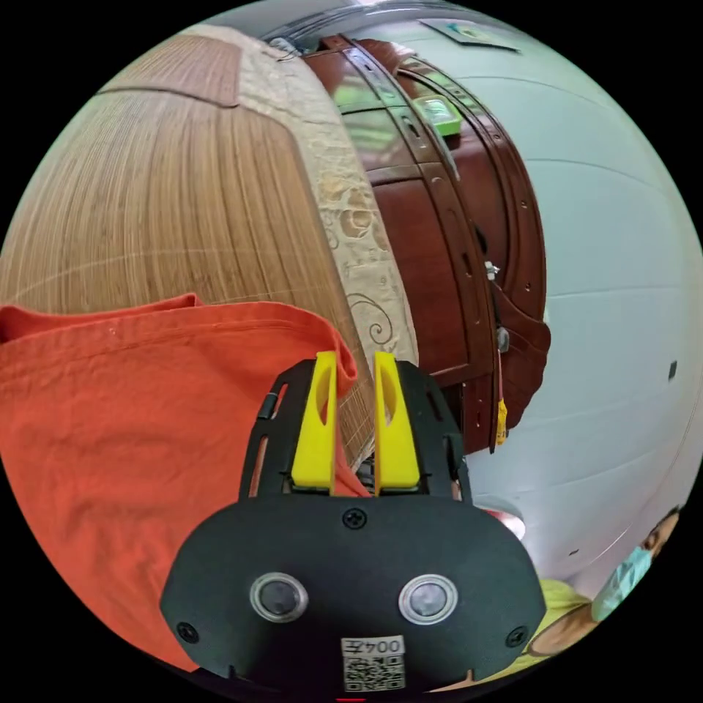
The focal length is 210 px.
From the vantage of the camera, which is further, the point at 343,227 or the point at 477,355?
the point at 477,355

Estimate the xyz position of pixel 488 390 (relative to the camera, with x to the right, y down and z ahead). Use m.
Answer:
(0.446, 0.109, 0.598)

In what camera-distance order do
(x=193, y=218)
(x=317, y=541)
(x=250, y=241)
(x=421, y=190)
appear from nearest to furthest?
(x=317, y=541) < (x=193, y=218) < (x=250, y=241) < (x=421, y=190)

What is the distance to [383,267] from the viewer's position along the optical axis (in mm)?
468

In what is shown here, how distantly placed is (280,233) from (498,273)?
685 mm

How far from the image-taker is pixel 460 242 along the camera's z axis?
19.08 inches

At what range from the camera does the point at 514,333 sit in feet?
2.020

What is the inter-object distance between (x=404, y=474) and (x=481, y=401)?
27.44 inches

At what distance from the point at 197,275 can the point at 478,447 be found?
90.9 centimetres

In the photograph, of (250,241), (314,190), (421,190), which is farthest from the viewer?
(421,190)

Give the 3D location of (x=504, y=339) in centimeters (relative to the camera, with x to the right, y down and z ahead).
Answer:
(53.6, -6.5, 61.8)

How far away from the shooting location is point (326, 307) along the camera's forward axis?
0.352m

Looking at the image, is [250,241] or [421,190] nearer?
[250,241]

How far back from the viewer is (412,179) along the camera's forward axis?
0.449m

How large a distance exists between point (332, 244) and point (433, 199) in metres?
0.349

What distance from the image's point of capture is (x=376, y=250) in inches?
18.00

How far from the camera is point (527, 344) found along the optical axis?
23.73 inches

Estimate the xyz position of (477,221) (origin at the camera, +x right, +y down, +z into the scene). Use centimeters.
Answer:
(40.6, -44.5, 51.8)

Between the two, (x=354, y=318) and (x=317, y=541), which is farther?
(x=354, y=318)

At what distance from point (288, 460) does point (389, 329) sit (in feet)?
1.467

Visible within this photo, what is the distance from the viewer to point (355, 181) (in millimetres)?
416

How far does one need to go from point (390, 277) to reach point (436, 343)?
0.230 meters

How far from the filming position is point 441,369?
58.4 centimetres
